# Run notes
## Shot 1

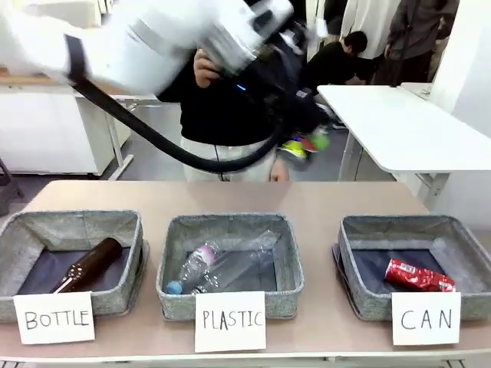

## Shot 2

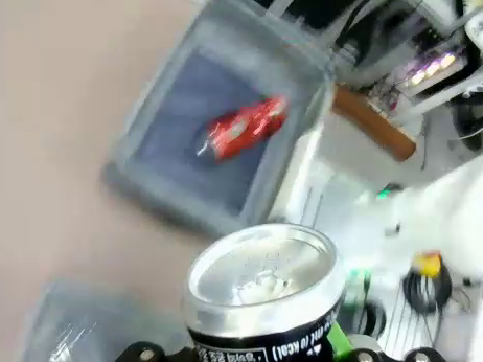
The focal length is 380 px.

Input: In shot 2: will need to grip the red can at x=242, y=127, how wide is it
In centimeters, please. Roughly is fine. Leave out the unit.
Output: 6
